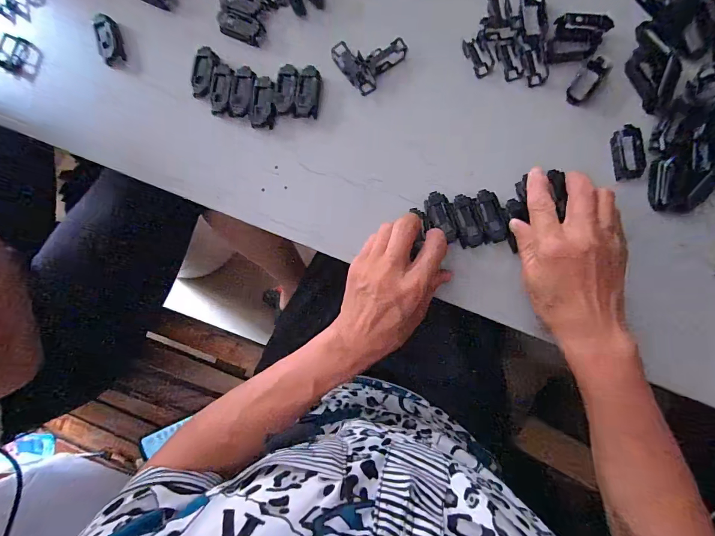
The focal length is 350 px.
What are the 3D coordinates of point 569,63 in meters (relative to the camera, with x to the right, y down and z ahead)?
(0.206, -0.199, 0.341)

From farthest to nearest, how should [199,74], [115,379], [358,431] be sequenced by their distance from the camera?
[115,379] → [199,74] → [358,431]

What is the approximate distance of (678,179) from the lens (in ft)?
1.049

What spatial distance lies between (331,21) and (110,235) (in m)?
0.439

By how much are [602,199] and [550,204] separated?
0.120ft

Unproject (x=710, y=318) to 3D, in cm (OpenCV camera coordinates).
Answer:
(32.9, 4.7, 32.8)

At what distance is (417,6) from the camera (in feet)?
1.161

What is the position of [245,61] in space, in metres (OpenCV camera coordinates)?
(-0.115, -0.212, 0.360)

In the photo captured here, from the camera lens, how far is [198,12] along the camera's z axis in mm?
374

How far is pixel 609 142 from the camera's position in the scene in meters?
0.333

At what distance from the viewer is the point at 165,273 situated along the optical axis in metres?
0.604

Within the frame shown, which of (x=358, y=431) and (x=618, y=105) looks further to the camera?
(x=618, y=105)

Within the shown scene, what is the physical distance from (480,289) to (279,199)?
8.54 inches

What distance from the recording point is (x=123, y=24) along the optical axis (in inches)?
14.82

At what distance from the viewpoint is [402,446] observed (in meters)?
0.255

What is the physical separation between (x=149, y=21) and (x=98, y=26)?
5.3 centimetres

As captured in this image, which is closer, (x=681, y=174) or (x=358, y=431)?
(x=358, y=431)

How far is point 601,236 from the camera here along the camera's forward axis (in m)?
0.275

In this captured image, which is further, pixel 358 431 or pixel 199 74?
pixel 199 74

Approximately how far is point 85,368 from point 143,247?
0.202 metres

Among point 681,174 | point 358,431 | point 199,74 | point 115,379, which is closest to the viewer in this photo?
point 358,431

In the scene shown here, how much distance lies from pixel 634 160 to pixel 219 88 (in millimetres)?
411

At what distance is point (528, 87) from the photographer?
0.346 meters
